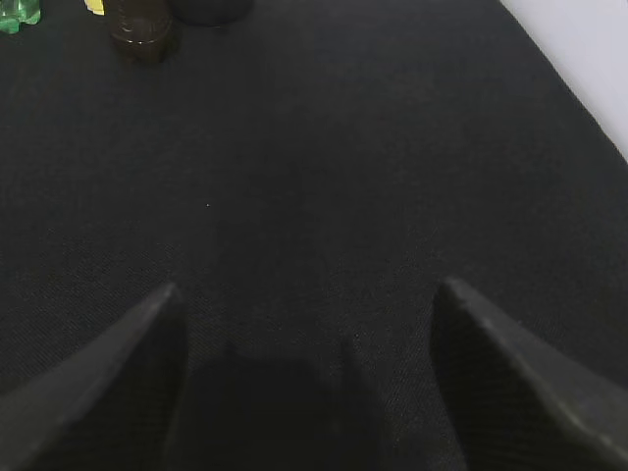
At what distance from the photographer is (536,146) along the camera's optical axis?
33.9cm

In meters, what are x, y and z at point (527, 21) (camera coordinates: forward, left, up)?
(0.440, -0.191, 0.178)

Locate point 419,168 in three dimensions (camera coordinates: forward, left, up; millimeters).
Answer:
(324, -69, 33)

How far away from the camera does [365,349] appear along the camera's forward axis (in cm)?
25.2

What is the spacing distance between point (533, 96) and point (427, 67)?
8.3 cm

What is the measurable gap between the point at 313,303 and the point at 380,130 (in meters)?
0.141

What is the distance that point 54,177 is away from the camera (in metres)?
0.305

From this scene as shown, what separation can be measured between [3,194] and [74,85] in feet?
0.331

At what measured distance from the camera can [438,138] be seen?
1.114ft

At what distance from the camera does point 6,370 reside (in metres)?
0.237

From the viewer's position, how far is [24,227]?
0.931 feet

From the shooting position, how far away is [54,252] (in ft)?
0.901

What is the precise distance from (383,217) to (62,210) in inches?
7.65

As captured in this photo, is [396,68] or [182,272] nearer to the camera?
[182,272]

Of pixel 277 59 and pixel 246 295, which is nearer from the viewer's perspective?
pixel 246 295

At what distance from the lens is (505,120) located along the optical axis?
0.352 meters

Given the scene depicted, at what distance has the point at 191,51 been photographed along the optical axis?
38.1cm

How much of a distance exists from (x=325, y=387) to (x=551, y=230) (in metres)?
0.172

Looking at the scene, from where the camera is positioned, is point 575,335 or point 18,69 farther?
point 18,69

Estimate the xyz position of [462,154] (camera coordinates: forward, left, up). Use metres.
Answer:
(0.332, -0.101, 0.043)
